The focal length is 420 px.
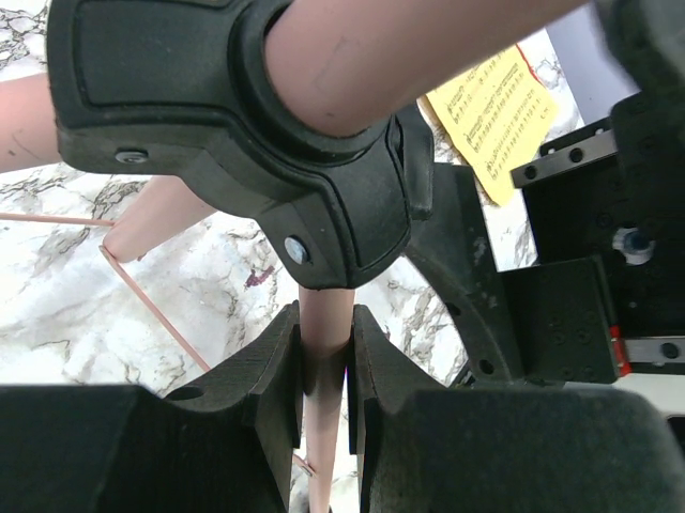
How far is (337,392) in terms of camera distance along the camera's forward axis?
13.6 cm

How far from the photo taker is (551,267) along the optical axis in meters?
0.170

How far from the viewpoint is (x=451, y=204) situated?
6.70 inches

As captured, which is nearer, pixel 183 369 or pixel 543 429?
pixel 543 429

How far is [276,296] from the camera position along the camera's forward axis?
31.8 centimetres

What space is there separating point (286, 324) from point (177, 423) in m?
0.079

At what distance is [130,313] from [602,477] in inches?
10.87

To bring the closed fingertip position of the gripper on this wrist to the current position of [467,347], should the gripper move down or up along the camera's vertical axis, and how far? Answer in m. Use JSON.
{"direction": "down", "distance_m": 0.021}

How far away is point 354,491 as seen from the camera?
0.068 metres

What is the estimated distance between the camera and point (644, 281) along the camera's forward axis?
158 mm

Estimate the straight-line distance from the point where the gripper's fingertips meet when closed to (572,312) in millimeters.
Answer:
98

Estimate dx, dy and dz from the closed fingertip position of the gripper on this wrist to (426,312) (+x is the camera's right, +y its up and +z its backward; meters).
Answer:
(0.085, -0.031, -0.260)

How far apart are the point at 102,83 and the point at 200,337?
25.3 centimetres

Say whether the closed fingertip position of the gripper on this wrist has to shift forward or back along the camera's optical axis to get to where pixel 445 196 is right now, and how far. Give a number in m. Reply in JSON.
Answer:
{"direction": "forward", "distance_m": 0.019}

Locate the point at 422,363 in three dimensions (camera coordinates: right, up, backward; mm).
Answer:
(72, -97, -398)

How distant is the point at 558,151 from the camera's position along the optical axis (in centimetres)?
17.0

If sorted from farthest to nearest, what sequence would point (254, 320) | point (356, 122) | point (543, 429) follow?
point (254, 320) → point (356, 122) → point (543, 429)

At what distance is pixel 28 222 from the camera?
0.764 feet

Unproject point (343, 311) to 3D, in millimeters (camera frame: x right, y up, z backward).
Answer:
(-1, -12, -99)

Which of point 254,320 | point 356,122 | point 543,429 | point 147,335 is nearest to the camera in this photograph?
point 543,429

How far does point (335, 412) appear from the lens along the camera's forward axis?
146 millimetres

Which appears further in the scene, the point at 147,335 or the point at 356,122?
the point at 147,335

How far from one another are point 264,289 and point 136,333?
0.300ft

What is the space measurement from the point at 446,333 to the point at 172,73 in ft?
1.320

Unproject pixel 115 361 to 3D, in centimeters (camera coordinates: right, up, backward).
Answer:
(-14.0, -6.1, -25.1)

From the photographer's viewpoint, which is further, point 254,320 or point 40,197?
point 254,320

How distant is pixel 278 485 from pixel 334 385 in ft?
0.172
